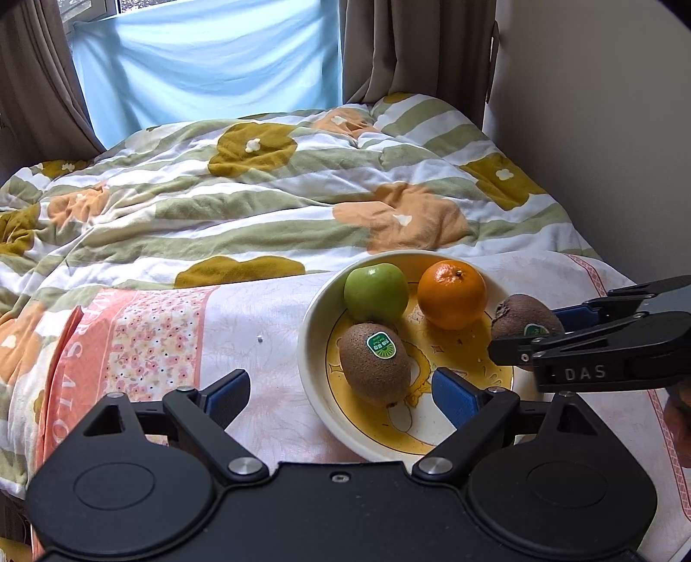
Query: Along the viewing direction, how far away is point [426, 142]? Give it in centimetres. Tell me briefly.
Result: Somewhere near 90.3 cm.
Query: I want to know how far point [438, 242] is from the camera. Give it in centimetres. Tell me briefly.
Result: I'd estimate 63.5 cm.
Query: Point [385, 276] is how far from the camera? Give it in centimetres. Tell me briefly.
Result: Depth: 25.6 cm.
Query: I want to know how far point [296, 61] is from the camera. Give it in centimetres. Tell me briefly.
Result: Point [296, 61] sits about 108.2 cm away.
Query: Say how far point [426, 142] is from point [296, 61]. Give it in centimetres. Tell me briefly.
Result: It's about 71.3 cm.
Query: Tell me how far into the scene point [468, 76] sits, measured from the camera. Give it in centimetres. Tell me briefly.
Result: Its depth is about 102.6 cm.
